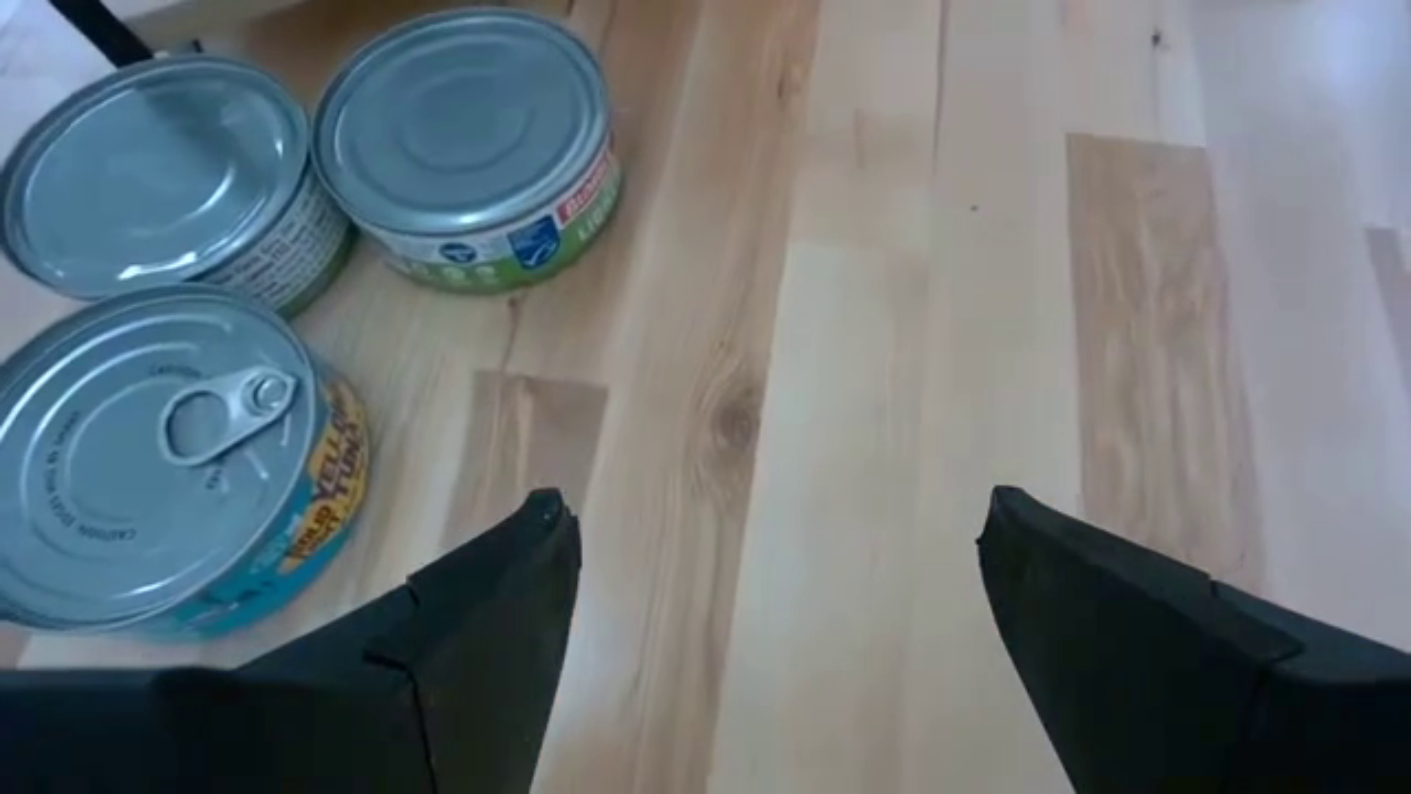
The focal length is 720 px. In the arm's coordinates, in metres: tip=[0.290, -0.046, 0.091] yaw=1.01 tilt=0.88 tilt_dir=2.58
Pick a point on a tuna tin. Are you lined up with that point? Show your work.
Tuna tin: at (184, 428)
Spot straight below the gripper: (753, 636)
Error right in the image ≈ -0.133 m
Error up in the image ≈ 0.039 m
Image right, in the arm's axes = (cos(yaw), sin(yaw)) = (cos(1.01), sin(1.01)) = (0.532, 0.847)
Image up, in the arm's axes = (-sin(yaw), cos(yaw)) = (-0.847, 0.532)
Move = error right × image right + error up × image up = -0.133 × (0.532, 0.847) + 0.039 × (-0.847, 0.532) = (-0.104, -0.092) m
Target = tip + move = (0.290, -0.046) + (-0.104, -0.092) = (0.186, -0.138) m
Length of the move = √((-0.104)² + (-0.092)²) = 0.139 m
Lined up (within 0.02 m)? 0.139 ≥ 0.02, so no
